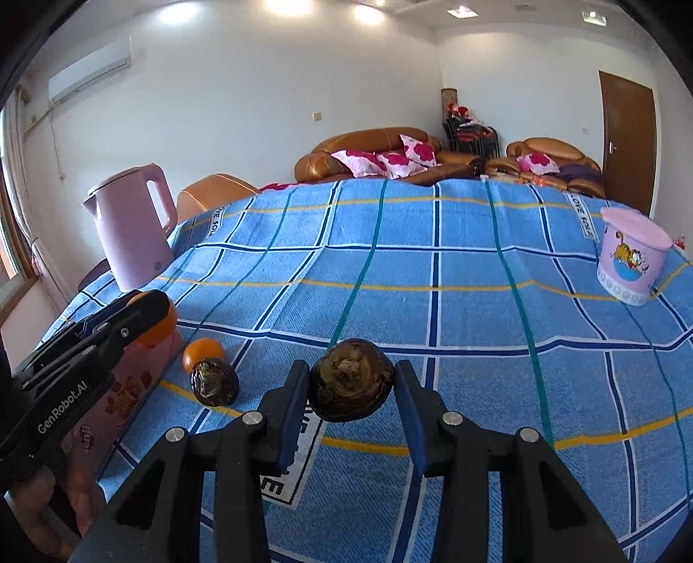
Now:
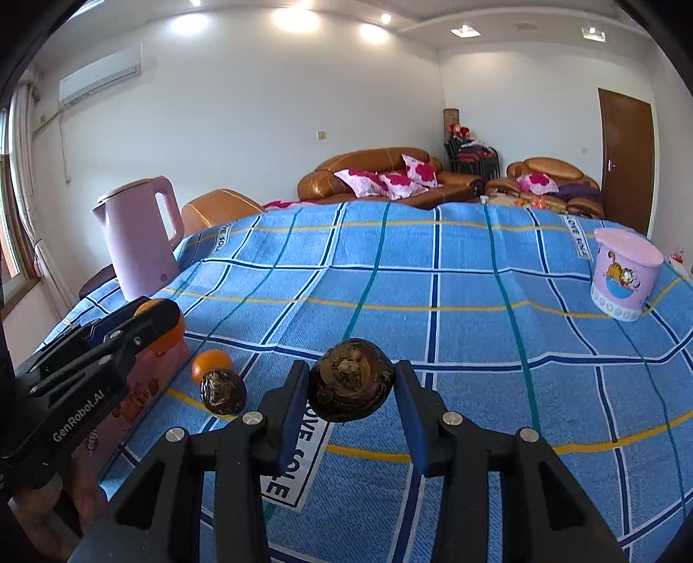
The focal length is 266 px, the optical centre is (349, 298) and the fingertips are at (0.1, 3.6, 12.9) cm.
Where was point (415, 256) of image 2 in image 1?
[414, 234]
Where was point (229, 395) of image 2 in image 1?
[219, 386]
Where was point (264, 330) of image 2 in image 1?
[257, 315]
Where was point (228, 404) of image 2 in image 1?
[220, 395]
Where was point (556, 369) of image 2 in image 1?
[565, 354]
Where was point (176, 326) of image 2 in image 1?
[166, 317]
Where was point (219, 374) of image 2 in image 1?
[209, 364]
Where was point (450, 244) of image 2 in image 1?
[450, 221]
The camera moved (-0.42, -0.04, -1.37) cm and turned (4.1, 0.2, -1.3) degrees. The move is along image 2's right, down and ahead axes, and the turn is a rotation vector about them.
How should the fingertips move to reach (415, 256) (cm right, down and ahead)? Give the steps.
Match in image 1: (414, 234)
Lens distortion: small
Without the rotation = (414, 234) rotated by (-4.1, -0.2, 1.3) degrees = (413, 255)
Disparity in x = 413 - 415 = -2 px, too small to triangulate
Depth by eye ≈ 34.0 cm
Right of the camera ≈ 8.6 cm
Down from the camera ≈ -5.5 cm
Offset = (right, down, depth) - fingertips = (8.6, -5.5, 34.0) - (0.1, 3.6, 12.9) = (8.5, -9.1, 21.1) cm
Between the fingers? no
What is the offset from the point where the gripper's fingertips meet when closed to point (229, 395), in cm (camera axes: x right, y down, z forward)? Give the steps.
Match in image 1: (219, 386)
Lens distortion: significant, but it mostly cancels in the depth
Without the rotation = (219, 386) rotated by (-4.1, -0.2, 1.3) degrees = (212, 405)
Disparity in x = 212 - 229 = -17 px
Pixels from centre = 212 - 349 = -137 px
Depth = (focal length × move right - pixels from centre × move ahead) / disparity = (266 × (-0.42) - (-137) × (-1.37)) / (-17) = (-111.72 - 187.69) / (-17) = -299.41 / (-17) = 17.6 cm
Right of the camera ≈ -9.1 cm
Down from the camera ≈ 7.3 cm
Offset = (right, down, depth) - fingertips = (-9.1, 7.3, 17.6) - (0.1, 3.6, 12.9) = (-9.2, 3.7, 4.7) cm
Between the fingers? no
